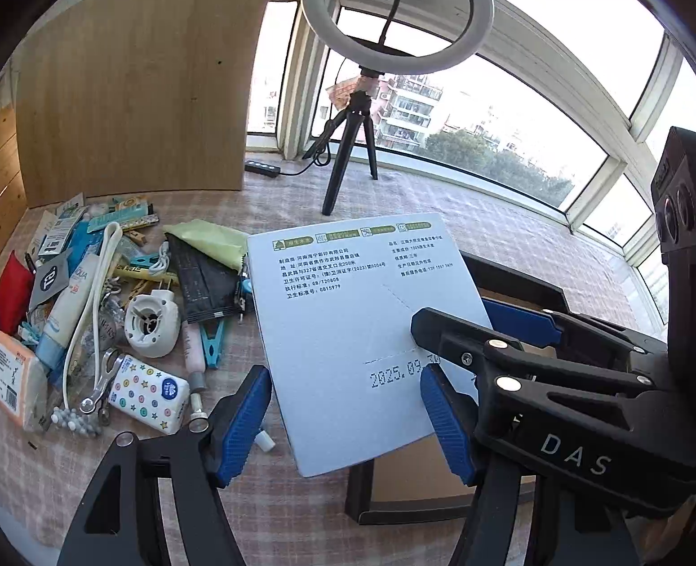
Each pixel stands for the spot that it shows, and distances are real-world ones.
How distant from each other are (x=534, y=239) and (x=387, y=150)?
1.328ft

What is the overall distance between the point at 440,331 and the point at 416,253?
51 mm

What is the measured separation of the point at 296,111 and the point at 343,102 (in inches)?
4.08

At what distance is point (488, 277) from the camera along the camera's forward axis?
372mm

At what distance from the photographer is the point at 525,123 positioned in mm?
473

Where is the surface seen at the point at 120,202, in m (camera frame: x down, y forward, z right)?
(-0.140, 0.330, -0.380)

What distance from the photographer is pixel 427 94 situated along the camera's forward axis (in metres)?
0.45

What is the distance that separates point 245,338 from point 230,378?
46 mm

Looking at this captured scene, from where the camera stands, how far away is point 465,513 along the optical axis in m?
0.16

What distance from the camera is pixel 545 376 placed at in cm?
6.5

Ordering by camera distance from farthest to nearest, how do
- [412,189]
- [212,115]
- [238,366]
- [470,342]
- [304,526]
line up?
[412,189]
[212,115]
[238,366]
[304,526]
[470,342]

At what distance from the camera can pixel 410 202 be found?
19.07 inches

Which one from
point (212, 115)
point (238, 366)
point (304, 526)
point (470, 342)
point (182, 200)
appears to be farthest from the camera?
point (182, 200)

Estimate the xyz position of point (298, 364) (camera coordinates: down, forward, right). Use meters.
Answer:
(0.034, 0.112, -0.021)

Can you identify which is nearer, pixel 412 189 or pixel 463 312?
pixel 463 312

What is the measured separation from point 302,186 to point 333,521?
45.8 cm

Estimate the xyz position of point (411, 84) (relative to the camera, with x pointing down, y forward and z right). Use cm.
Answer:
(-38.9, 42.8, 12.4)

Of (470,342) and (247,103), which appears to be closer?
(470,342)

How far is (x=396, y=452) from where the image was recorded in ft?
0.75

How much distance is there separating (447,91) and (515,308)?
51.7 centimetres

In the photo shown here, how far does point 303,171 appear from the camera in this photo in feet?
1.51

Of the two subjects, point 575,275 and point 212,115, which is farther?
point 575,275

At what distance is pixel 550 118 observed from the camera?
0.45m
